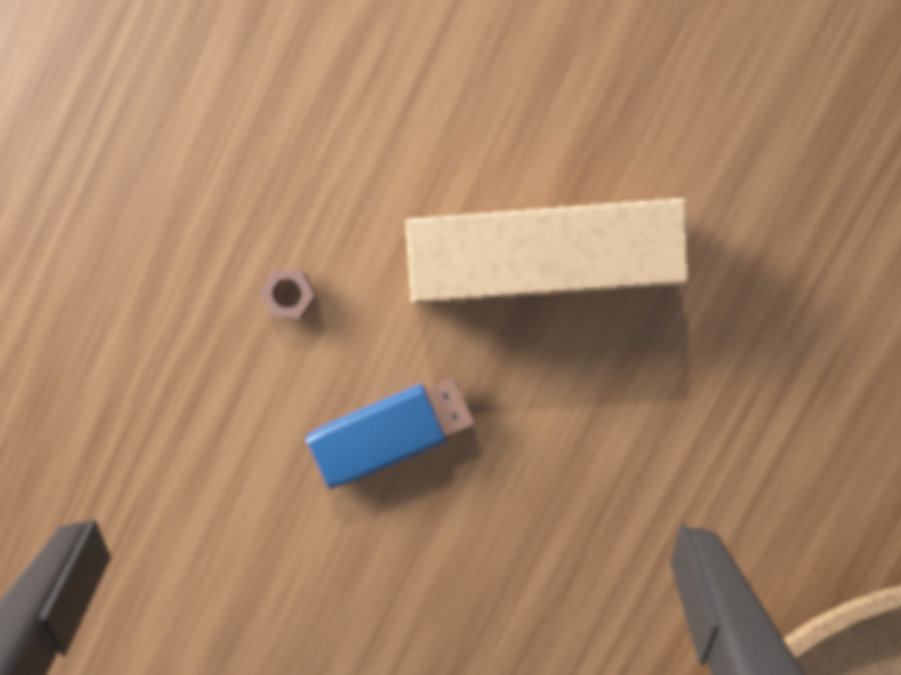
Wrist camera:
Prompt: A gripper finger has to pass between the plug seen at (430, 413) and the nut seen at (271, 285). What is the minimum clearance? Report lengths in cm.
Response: 3.0 centimeters

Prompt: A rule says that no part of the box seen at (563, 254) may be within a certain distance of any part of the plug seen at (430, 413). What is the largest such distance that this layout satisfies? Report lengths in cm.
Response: 2.1 centimeters

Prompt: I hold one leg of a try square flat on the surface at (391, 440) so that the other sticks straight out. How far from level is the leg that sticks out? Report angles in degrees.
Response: 90 deg

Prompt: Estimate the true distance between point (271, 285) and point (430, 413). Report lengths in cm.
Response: 5.6 centimeters

